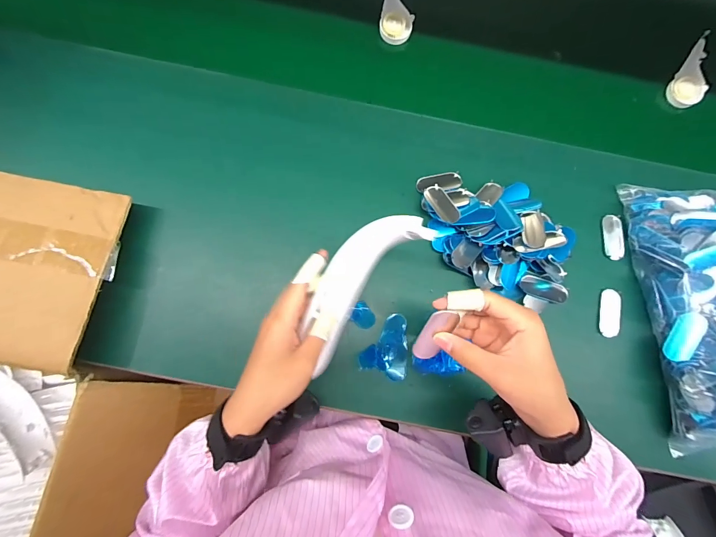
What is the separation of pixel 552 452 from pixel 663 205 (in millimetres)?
338

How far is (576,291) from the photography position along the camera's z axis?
44.0 cm

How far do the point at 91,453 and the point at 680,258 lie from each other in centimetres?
68.0

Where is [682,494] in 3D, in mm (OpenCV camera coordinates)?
(476, 332, 500)

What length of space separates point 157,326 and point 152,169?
18.9 cm

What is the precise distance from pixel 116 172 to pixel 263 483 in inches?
15.06

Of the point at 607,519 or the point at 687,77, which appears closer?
the point at 607,519

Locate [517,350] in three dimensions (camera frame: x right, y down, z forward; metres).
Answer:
(0.125, 0.064, 0.267)

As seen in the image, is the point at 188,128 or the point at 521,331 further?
the point at 188,128

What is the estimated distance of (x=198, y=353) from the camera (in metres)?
0.44

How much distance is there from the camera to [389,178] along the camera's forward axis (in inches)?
20.40

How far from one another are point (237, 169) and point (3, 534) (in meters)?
0.60

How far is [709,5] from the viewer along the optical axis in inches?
54.86

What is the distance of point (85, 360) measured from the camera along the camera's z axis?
0.35 metres

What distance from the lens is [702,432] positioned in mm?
372

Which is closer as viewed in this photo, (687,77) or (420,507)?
(420,507)

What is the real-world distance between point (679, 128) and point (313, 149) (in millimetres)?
600

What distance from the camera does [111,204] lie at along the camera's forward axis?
1.252ft

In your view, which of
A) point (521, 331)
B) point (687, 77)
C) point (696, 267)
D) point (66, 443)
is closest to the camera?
point (521, 331)

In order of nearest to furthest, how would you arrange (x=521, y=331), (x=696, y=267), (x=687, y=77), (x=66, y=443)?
(x=521, y=331) → (x=66, y=443) → (x=696, y=267) → (x=687, y=77)

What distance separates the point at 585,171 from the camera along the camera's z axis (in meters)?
0.45

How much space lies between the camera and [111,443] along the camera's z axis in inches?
14.32

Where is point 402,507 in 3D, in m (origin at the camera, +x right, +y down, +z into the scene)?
(0.036, 0.192, 0.274)
